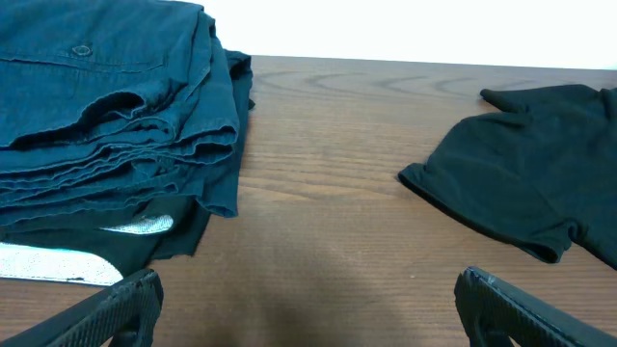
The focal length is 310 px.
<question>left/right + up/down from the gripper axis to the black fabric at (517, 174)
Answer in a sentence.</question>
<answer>The sideways and vertical offset from the gripper's axis to the black fabric at (517, 174) is 0.219 m right and 0.074 m down.</answer>
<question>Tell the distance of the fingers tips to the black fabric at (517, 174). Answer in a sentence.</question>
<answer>Distance from the claw tips to the black fabric at (517, 174) is estimated at 0.323 m.</answer>
